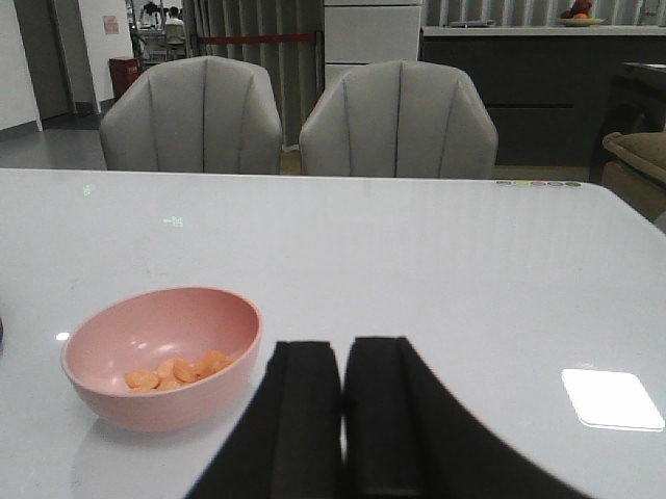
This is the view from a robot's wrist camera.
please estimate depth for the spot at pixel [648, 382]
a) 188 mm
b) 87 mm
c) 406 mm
c) 406 mm
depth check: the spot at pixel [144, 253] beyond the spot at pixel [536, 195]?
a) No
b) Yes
a) No
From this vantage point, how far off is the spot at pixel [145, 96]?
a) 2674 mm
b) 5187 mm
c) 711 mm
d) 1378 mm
d) 1378 mm
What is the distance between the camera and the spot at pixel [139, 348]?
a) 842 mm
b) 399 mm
b) 399 mm
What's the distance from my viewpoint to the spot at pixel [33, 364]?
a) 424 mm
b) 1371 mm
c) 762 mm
a) 424 mm
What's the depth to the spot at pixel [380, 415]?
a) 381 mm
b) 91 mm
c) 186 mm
b) 91 mm
